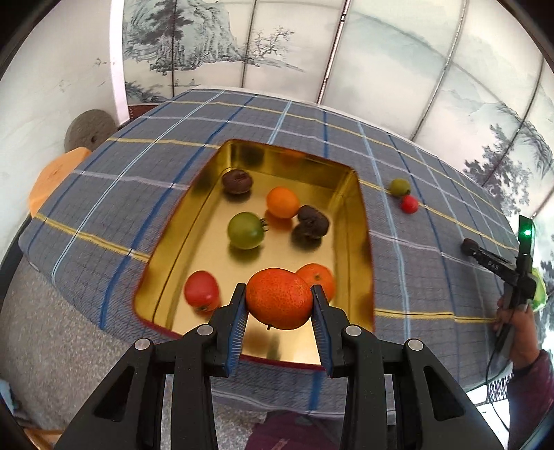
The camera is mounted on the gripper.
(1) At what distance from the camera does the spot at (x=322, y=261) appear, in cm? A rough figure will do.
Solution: about 22 cm
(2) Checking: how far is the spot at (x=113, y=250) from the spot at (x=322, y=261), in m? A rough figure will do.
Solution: about 0.23 m
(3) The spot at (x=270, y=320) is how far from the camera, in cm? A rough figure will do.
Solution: about 10 cm
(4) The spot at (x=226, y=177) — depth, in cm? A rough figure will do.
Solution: about 25 cm
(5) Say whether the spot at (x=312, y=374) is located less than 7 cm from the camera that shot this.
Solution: no
